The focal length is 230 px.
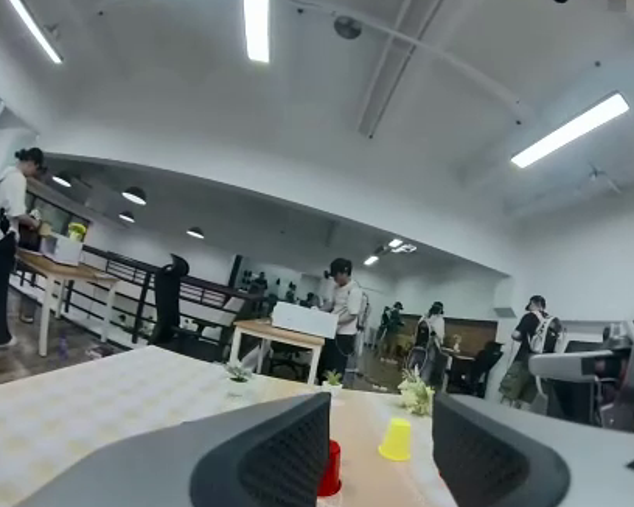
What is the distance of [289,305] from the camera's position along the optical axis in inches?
90.42

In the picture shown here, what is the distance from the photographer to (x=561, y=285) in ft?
6.429

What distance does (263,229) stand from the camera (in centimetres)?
540.0

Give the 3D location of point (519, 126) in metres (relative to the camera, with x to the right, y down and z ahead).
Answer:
(2.174, -1.571, 1.907)

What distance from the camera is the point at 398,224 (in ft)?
9.331

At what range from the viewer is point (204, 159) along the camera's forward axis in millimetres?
2908

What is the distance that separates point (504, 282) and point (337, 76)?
3.743 m

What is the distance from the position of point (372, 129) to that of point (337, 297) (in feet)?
7.302

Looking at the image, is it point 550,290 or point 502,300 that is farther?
point 502,300

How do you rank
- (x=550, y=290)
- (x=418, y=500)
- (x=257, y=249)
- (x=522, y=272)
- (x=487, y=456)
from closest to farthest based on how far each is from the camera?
(x=487, y=456) → (x=418, y=500) → (x=550, y=290) → (x=522, y=272) → (x=257, y=249)

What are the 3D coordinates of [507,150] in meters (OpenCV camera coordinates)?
(2.307, -1.433, 2.273)

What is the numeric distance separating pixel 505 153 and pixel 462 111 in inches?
33.81

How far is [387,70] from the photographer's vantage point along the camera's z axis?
6.908 feet

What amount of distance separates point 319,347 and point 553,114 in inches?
130.08

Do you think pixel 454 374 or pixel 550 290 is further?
pixel 454 374

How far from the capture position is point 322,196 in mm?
2871

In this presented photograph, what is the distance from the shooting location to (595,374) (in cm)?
11.0
